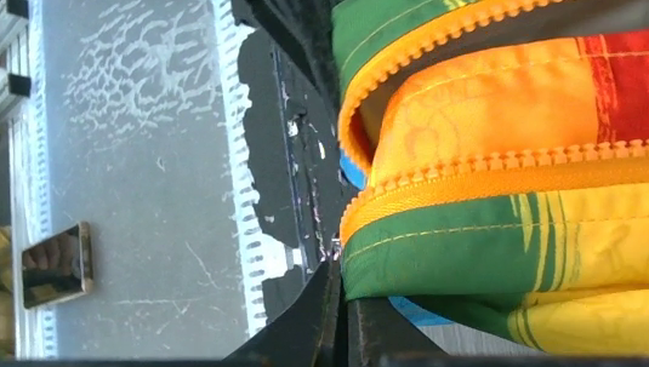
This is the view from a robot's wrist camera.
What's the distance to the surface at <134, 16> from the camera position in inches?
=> 21.9
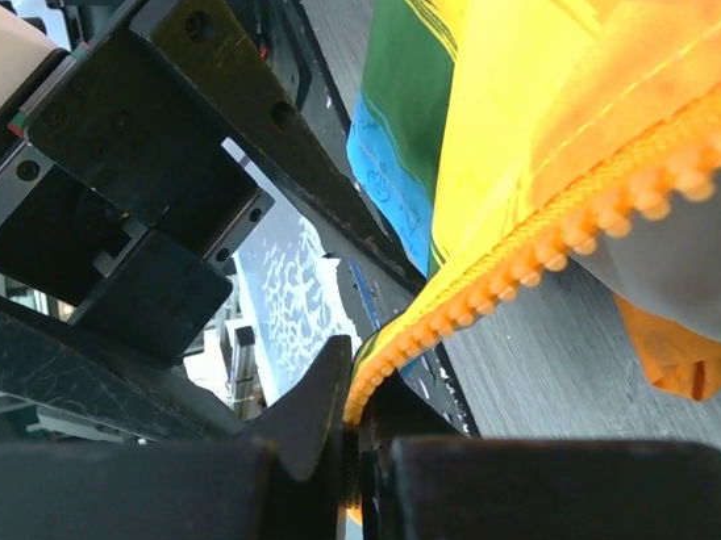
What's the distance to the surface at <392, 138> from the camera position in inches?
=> 9.0
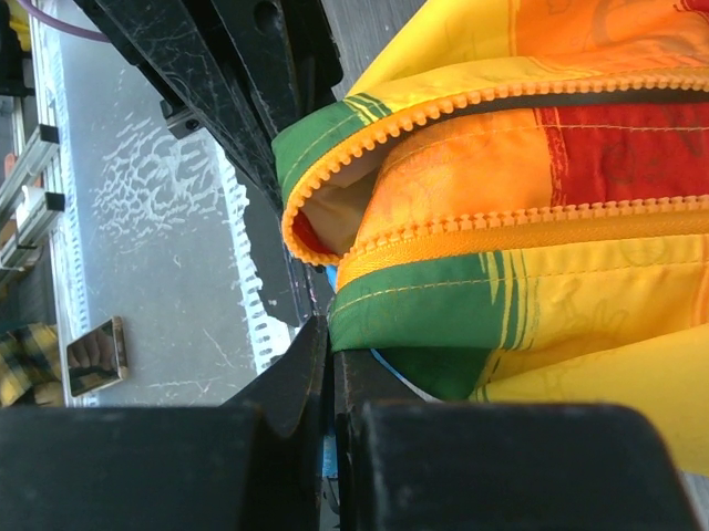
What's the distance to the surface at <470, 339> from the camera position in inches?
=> 4.5
